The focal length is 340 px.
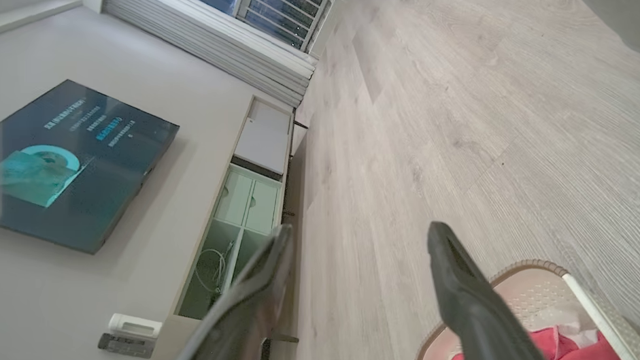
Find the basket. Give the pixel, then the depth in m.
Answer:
(534,295), 0.434 m

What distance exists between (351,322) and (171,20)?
3766 mm

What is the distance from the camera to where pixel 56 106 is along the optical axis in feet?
7.412

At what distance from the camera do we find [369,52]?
6.841 feet

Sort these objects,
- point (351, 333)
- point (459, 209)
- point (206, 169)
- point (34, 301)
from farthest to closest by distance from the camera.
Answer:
point (206, 169) > point (34, 301) > point (351, 333) > point (459, 209)

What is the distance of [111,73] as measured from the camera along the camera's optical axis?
2.947 meters

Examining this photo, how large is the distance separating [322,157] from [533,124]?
5.205 ft

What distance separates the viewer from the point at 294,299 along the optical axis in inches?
66.47

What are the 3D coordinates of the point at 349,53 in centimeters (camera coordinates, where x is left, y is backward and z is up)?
(-22.9, -255.0, 95.7)

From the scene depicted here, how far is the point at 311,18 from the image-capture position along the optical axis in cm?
387.6

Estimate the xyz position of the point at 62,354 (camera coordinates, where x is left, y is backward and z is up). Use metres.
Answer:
(0.997, -1.396, -0.677)

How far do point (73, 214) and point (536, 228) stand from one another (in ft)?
6.438

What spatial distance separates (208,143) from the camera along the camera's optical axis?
2803 mm

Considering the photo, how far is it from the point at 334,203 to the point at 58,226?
1273 mm

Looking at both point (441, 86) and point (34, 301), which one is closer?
point (441, 86)

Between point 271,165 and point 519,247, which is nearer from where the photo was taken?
point 519,247

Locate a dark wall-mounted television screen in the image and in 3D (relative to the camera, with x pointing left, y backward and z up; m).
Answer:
[46, 165], at (1.413, -1.886, 0.074)

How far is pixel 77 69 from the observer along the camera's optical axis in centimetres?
278.3

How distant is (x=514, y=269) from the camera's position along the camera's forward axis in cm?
41.7
